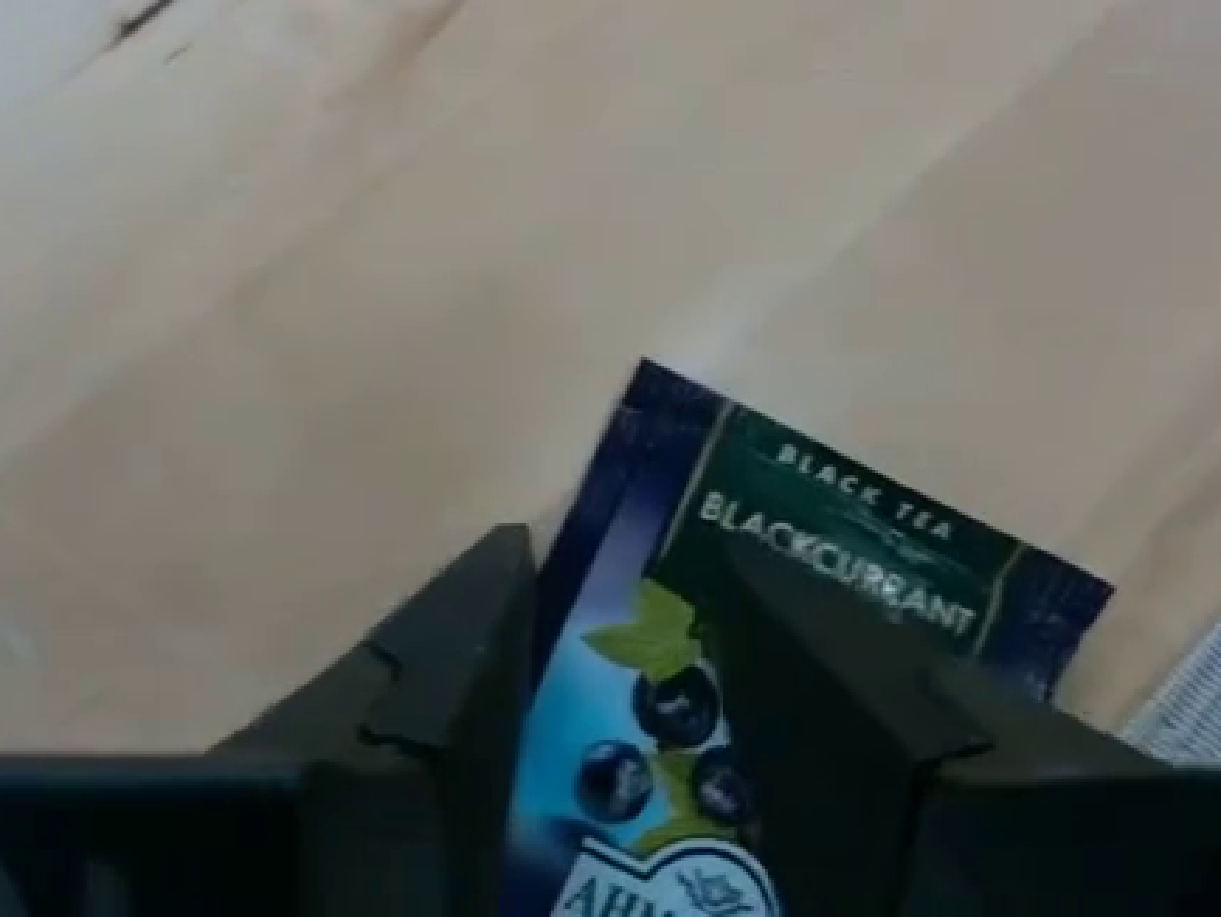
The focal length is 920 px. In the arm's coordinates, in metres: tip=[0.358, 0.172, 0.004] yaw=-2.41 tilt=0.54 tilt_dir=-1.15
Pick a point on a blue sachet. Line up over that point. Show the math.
Blue sachet: pixel (614, 707)
Where the gripper would land: (633, 577)
Error right in the image ≈ -0.004 m
Error up in the image ≈ -0.015 m
Image right, in the arm's axes = (cos(yaw), sin(yaw)) = (cos(-2.41), sin(-2.41)) = (-0.744, -0.668)
Image up, in the arm's axes = (-sin(yaw), cos(yaw)) = (0.668, -0.744)
Move = error right × image right + error up × image up = -0.004 × (-0.744, -0.668) + (-0.015) × (0.668, -0.744) = (-0.007, 0.014) m
Goal = tip + move = (0.358, 0.172) + (-0.007, 0.014) = (0.351, 0.186) m
Distance to move = √((-0.007)² + 0.014²) = 0.016 m
Lined up before moving (within 0.02 m)? 0.016 < 0.02, so yes
